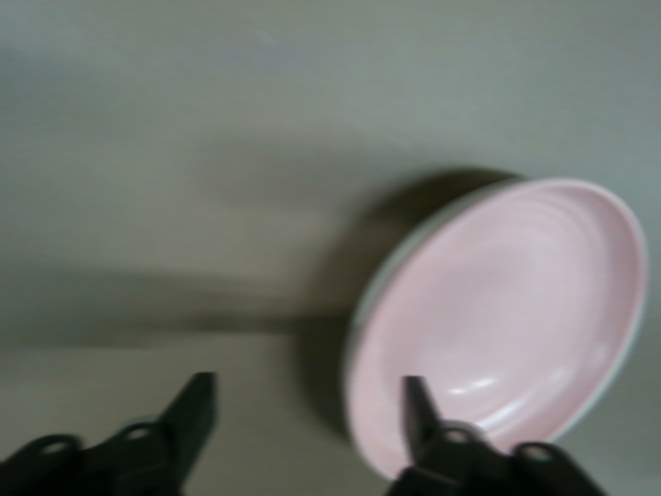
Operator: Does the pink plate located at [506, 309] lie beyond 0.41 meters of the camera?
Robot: No
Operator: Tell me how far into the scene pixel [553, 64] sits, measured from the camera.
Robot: I'd say 0.202 meters.
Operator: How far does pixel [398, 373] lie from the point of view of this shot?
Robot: Looks like 0.222 meters.
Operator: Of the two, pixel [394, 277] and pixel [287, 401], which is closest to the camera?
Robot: It's pixel [394, 277].
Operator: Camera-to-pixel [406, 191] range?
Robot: Its depth is about 0.204 meters.
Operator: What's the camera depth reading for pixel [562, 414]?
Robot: About 0.251 meters.
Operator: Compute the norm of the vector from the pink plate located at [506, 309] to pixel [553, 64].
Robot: Roughly 0.132 meters.
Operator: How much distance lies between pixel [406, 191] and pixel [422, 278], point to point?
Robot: About 0.045 meters.
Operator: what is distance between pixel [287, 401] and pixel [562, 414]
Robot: 0.174 meters
